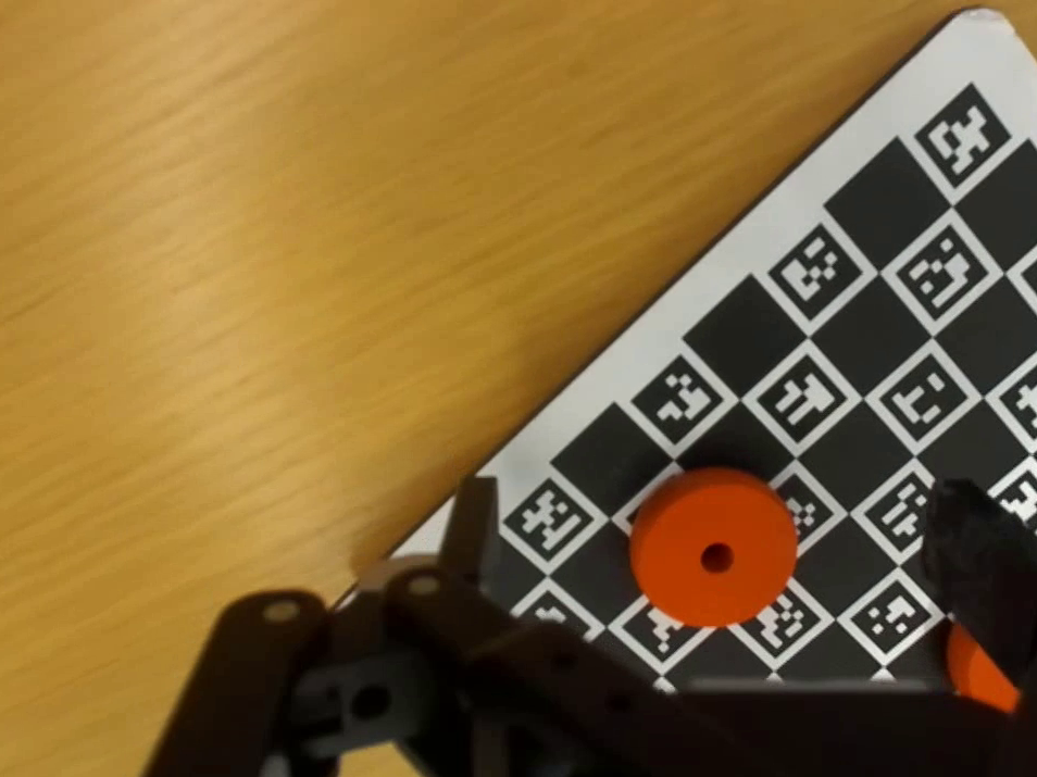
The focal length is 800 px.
How wide must the gripper open to fit around the round orange block at <713, 541>? Answer: 3.7 cm
I'd like the distance from the camera to the round orange block at <713, 541>. Answer: 17.6 cm
Quick one: depth of the checkered marker board? Answer: 17.5 cm
